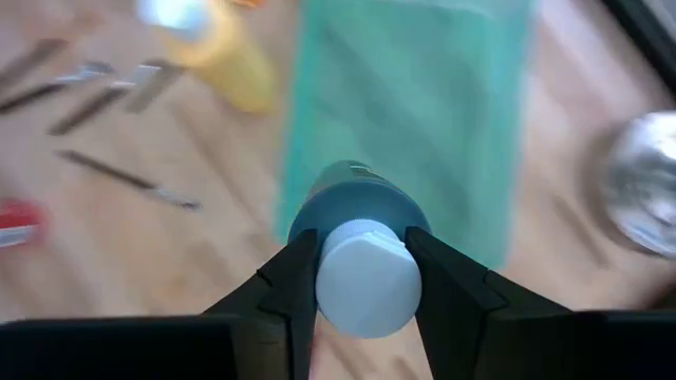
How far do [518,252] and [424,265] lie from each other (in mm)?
298

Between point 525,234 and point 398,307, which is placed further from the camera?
point 525,234

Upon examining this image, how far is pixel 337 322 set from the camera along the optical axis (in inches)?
3.41

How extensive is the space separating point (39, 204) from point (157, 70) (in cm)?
18.4

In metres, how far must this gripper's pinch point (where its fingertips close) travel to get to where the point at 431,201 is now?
0.24

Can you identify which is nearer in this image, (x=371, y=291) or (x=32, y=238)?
(x=371, y=291)

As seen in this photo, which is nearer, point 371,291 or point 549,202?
point 371,291

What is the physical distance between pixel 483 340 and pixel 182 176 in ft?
1.11

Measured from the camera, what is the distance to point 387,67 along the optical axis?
1.121 ft

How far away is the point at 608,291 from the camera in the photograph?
333 mm

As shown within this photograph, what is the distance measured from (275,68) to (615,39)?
33.8cm

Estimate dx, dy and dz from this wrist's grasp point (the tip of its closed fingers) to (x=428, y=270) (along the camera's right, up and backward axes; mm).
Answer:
(12, -2, 24)

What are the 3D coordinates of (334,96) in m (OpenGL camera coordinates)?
(-0.002, 0.092, -0.343)

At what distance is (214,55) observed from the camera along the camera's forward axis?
0.21m

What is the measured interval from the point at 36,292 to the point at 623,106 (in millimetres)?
620

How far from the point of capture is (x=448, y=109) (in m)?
0.34

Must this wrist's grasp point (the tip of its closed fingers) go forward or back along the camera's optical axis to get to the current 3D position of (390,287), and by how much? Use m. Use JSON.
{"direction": "back", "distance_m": 0.024}

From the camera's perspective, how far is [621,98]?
334 mm

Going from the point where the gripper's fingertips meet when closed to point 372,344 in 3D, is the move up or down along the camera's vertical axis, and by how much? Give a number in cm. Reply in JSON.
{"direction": "down", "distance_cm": 13.6}

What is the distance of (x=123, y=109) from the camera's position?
1.143 ft

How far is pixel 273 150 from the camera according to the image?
1.129 ft

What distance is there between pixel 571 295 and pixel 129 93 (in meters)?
0.49

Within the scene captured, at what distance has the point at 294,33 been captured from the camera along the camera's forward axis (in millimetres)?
345

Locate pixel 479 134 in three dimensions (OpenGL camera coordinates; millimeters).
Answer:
(142, 54, -339)

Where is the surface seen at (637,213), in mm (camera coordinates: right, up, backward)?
(265, -22, -298)
